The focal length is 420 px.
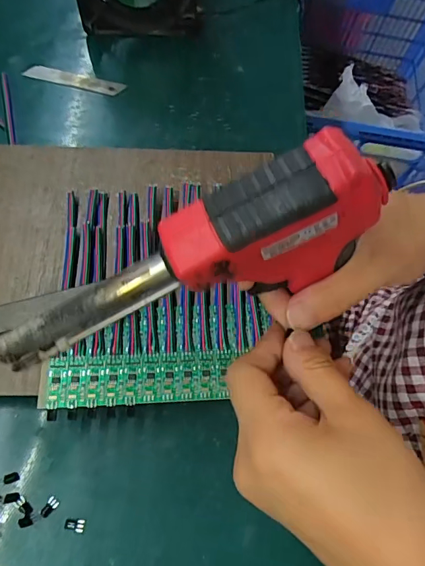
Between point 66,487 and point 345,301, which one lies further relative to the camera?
point 66,487

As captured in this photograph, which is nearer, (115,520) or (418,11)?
(115,520)

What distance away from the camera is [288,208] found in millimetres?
151

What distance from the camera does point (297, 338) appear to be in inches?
8.32

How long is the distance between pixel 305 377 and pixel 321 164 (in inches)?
3.93

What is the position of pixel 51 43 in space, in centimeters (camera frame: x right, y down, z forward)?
(-17.0, -25.3, 44.2)

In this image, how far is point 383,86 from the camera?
131.1 cm

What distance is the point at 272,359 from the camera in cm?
20.5

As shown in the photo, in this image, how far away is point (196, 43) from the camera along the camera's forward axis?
17.59 inches

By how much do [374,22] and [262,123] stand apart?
110.3 cm

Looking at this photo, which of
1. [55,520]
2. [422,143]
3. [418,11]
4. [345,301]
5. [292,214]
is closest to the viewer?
[292,214]

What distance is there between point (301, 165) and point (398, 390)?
0.530ft

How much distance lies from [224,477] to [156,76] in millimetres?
385

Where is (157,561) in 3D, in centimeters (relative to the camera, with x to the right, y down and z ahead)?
(-3.4, 17.2, 25.9)

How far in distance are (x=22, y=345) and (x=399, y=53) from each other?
4.925 ft

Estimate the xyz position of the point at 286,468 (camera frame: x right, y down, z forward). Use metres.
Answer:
(0.029, 0.072, 0.163)

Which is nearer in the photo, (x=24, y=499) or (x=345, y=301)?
(x=345, y=301)

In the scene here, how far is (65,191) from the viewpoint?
32.8cm

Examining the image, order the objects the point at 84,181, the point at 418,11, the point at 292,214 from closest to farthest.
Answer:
the point at 292,214
the point at 84,181
the point at 418,11

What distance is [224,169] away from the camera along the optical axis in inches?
13.69

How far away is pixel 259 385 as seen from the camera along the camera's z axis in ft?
0.615

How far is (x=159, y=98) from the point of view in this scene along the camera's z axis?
42.2cm
